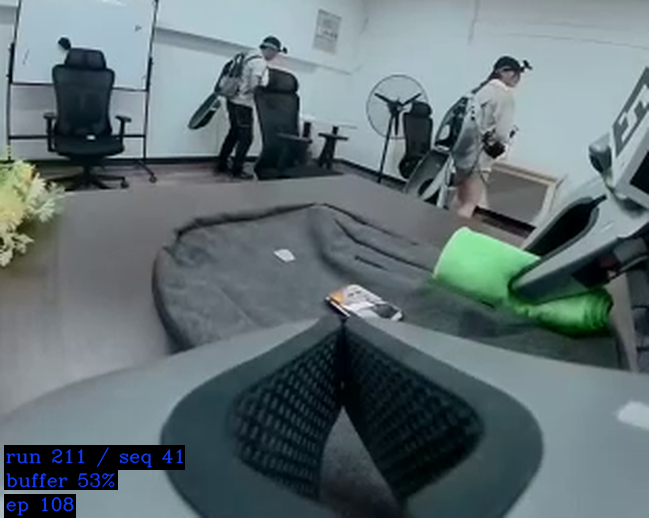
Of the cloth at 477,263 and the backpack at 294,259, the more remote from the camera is the backpack.
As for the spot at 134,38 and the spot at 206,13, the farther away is the spot at 206,13.
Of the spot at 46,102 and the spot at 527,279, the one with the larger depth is the spot at 46,102.
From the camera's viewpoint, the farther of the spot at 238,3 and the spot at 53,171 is the spot at 238,3.
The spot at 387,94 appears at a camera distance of 3.10 m.
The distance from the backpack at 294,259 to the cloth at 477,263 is 0.21 m.
